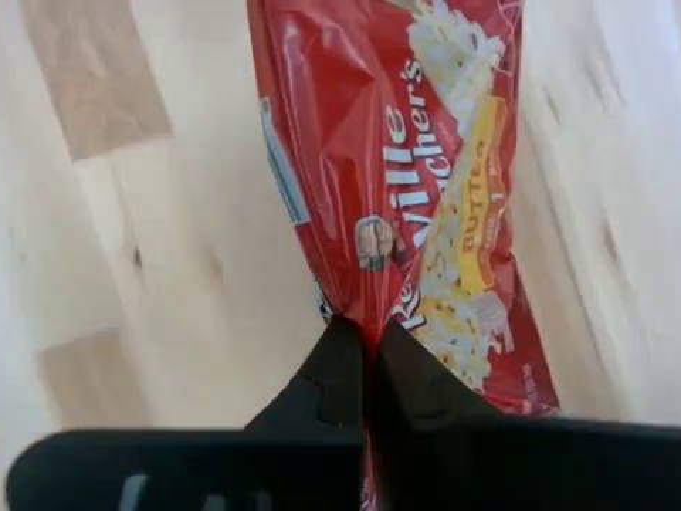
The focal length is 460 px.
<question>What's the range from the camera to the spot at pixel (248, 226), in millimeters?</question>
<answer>It's about 206 mm away.</answer>
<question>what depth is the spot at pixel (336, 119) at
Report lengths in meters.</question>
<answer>Somewhere near 0.098 m.</answer>
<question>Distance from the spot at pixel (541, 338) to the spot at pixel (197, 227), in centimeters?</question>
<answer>Around 17.5 cm.</answer>
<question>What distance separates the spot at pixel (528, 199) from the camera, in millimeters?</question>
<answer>Approximately 236 mm.</answer>
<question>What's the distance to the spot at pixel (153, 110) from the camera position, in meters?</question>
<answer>Close to 0.199 m.</answer>
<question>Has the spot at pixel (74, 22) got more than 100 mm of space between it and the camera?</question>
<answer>yes</answer>
